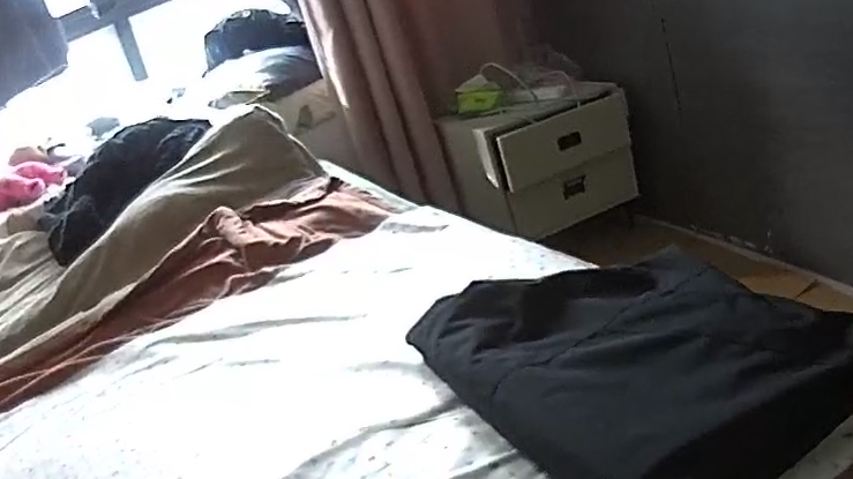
the white nightstand at (541, 166) real width: 1 ft
the white nightstand at (541, 166) range from camera: 6 ft
